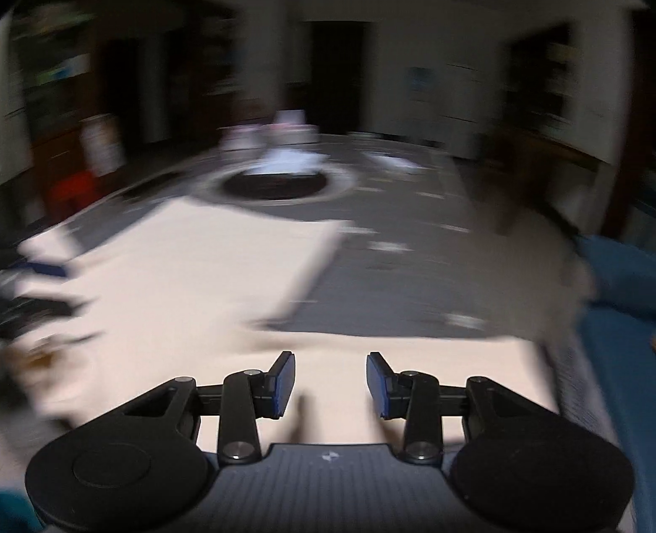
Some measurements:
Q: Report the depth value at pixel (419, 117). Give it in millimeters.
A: The depth is 4139 mm.
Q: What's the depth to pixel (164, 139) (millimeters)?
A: Approximately 4012 mm.
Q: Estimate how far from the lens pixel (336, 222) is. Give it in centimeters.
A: It's 39.9 cm away.
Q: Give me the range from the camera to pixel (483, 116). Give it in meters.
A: Looks like 3.613 m.
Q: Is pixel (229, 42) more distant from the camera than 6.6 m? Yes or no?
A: no
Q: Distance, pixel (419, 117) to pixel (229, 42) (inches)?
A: I'd say 114.8 in.
